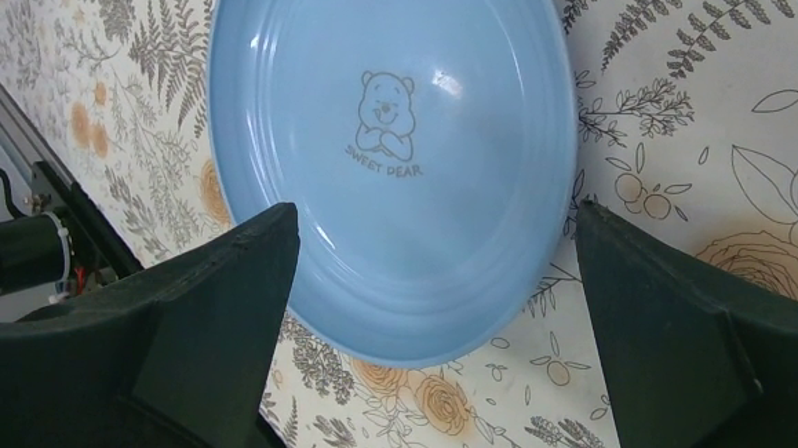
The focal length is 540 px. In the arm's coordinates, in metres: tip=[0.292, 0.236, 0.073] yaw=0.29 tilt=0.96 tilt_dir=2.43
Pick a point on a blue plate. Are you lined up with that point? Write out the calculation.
Blue plate: pixel (390, 90)
Going straight down, the gripper lands at: (525, 188)
Gap right in the image ≈ -0.065 m
Gap up in the image ≈ 0.034 m
Image right, in the arm's axes = (cos(yaw), sin(yaw)) = (cos(0.29), sin(0.29)) = (0.958, 0.286)
Image up, in the arm's axes = (-sin(yaw), cos(yaw)) = (-0.286, 0.958)
Move = gap right * image right + gap up * image up = -0.065 * (0.958, 0.286) + 0.034 * (-0.286, 0.958) = (-0.072, 0.014) m
New position = tip + move = (0.292, 0.236) + (-0.072, 0.014) = (0.220, 0.250) m
Length of the move = sqrt((-0.072)^2 + 0.014^2) = 0.073 m
Lined up (within 0.02 m)? 0.073 >= 0.02, so no
